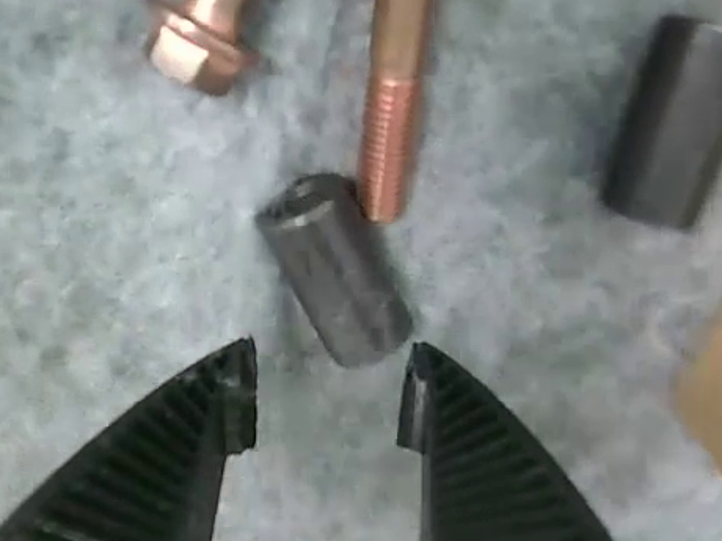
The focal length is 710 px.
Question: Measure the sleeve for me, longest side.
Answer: 4.0 centimetres or so.

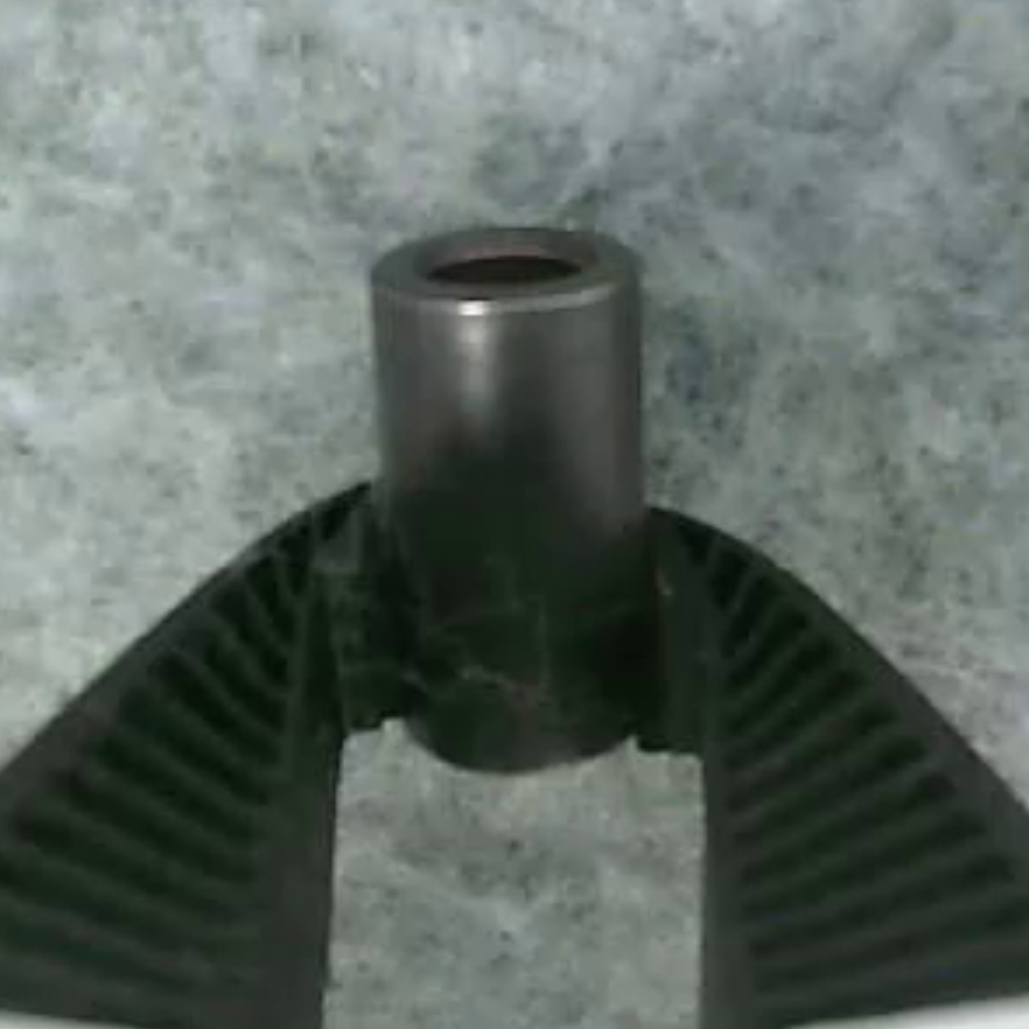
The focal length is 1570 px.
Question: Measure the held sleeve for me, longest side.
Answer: 3.8 centimetres or so.

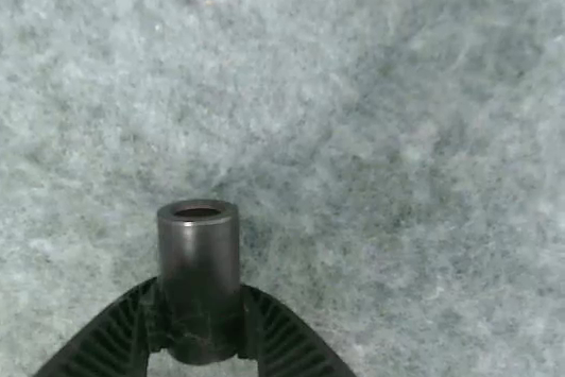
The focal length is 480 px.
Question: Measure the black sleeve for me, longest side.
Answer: 3.8 centimetres or so.

